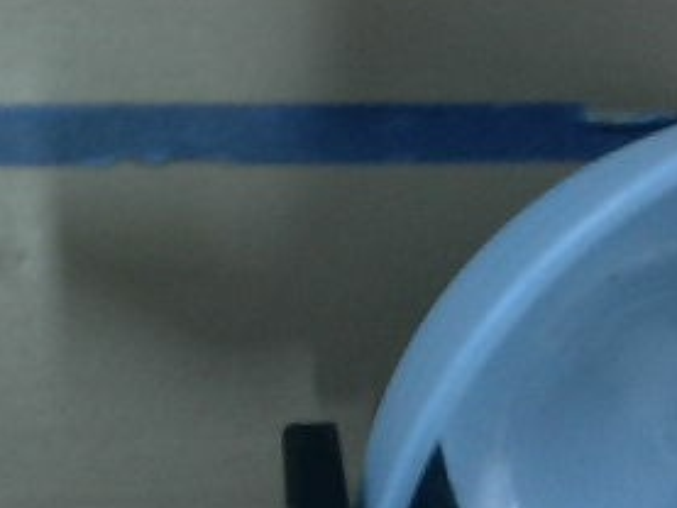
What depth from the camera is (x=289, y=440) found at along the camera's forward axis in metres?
0.15

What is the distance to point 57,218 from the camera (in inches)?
7.64

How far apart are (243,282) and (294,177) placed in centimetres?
2.1

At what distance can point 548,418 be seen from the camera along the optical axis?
0.20 m

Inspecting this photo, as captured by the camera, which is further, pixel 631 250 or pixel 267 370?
pixel 267 370

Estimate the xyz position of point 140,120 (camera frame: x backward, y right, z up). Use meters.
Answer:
(-0.192, -0.034, 0.023)

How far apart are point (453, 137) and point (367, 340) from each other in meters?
0.04

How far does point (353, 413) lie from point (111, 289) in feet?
0.17

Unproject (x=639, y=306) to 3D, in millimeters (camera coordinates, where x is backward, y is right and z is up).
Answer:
(-192, 49, -8)

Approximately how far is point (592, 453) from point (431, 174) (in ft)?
0.18

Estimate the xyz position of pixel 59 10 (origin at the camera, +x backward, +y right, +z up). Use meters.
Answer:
(-0.184, -0.046, 0.040)

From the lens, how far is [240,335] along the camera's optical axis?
205mm

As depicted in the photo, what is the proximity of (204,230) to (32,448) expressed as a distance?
5.0 centimetres

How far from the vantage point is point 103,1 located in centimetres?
18.5

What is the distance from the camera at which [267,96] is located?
0.637ft

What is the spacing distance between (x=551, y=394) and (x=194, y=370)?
0.06 m

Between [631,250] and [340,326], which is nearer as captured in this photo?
[631,250]

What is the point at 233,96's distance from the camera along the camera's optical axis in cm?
19.3

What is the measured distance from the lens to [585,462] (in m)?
0.20

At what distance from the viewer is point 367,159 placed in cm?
20.1
